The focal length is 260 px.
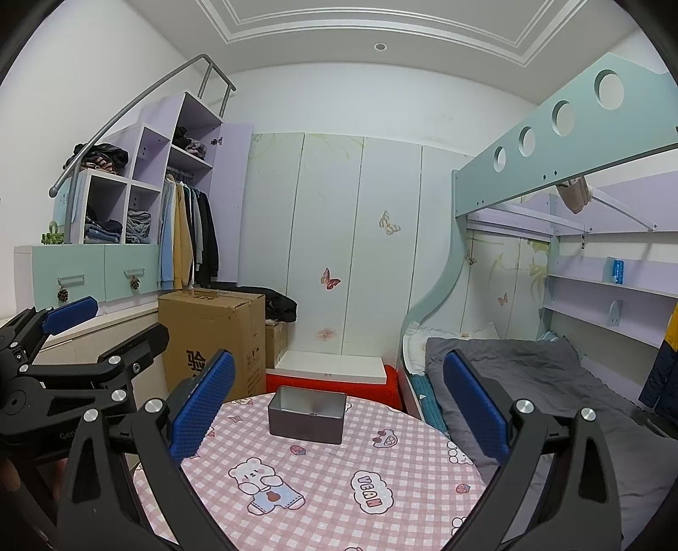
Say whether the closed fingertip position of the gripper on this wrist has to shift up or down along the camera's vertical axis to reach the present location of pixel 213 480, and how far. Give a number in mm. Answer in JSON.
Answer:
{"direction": "down", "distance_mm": 281}

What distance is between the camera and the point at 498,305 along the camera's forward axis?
1.580m

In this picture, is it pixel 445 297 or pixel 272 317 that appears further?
pixel 445 297

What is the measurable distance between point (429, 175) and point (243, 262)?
1.356 metres

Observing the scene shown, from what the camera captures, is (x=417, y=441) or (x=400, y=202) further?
(x=400, y=202)

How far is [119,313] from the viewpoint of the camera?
32.46 inches

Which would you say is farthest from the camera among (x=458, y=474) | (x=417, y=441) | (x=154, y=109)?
(x=154, y=109)

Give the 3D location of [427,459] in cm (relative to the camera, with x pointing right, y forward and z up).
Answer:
(16.4, 37.6, -33.7)

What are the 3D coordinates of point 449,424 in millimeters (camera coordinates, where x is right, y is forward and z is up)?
(421, 809, -559)

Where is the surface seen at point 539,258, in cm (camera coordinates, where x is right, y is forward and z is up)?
(149.8, 152.5, 13.3)

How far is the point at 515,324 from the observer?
61.97 inches

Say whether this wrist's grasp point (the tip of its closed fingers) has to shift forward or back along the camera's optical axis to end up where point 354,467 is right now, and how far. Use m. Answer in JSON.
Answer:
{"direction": "forward", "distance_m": 0.232}

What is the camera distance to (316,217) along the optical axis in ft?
5.334

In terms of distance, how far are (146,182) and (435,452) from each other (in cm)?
162.9

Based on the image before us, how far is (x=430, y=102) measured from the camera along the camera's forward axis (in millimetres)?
1522

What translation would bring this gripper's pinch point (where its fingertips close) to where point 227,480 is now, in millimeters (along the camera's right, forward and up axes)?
(-173, 161, -282)

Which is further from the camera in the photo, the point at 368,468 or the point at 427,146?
the point at 427,146

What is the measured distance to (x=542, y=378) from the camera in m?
0.945

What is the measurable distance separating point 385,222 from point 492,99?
1.438 meters

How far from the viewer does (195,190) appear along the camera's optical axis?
1.374 meters

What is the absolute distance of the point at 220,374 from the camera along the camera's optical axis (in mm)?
94

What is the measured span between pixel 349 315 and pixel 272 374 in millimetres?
607

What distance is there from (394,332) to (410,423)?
1.176 meters

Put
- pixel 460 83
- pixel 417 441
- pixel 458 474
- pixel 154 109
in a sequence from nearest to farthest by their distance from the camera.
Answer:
1. pixel 458 474
2. pixel 417 441
3. pixel 154 109
4. pixel 460 83

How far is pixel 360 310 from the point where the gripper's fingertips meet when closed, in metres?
1.548

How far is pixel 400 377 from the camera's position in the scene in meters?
1.504

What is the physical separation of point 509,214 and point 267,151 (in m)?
1.712
